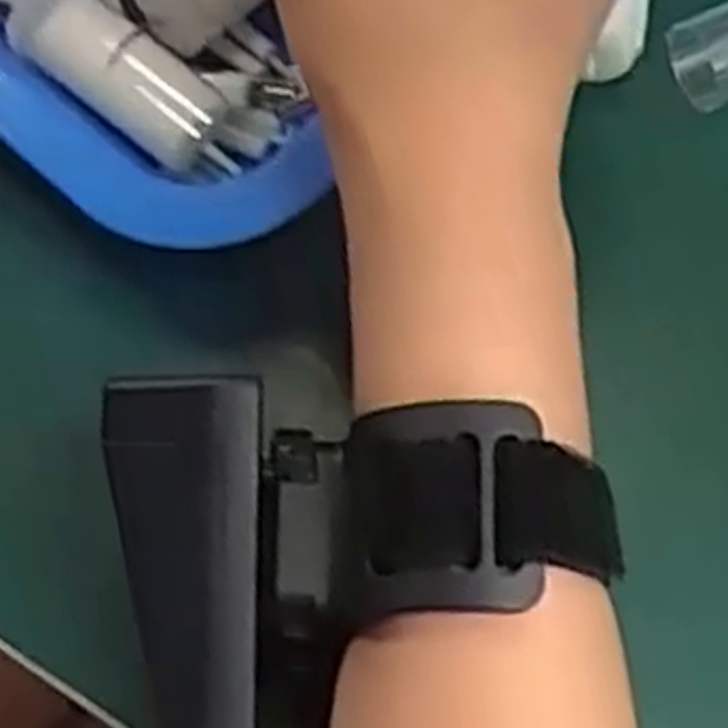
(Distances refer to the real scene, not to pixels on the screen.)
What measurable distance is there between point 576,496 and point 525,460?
0.041 ft

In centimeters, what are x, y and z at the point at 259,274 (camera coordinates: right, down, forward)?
(-2.2, -1.9, 31.1)

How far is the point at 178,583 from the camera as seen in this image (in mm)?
269

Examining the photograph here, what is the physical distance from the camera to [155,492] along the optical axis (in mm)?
267

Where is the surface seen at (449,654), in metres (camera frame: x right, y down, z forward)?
(0.014, 0.048, 0.236)

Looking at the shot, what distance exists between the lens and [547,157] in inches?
10.76

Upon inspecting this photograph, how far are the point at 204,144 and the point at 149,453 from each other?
0.294 ft

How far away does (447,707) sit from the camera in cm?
23.9

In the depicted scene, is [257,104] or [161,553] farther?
[257,104]

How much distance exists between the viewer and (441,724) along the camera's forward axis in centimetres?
24.0

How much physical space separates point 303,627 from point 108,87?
0.427 ft

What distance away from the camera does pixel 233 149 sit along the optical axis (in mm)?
331

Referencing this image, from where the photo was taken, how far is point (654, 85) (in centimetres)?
35.5

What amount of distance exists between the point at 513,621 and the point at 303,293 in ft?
0.336

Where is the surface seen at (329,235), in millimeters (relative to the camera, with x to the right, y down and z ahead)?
(-7, -26, 298)

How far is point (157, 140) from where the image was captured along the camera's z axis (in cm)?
32.6

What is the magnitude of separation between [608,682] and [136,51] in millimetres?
173

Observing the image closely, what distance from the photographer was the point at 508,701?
23.9 centimetres

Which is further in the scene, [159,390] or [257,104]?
[257,104]

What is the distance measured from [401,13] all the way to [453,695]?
11.7 cm
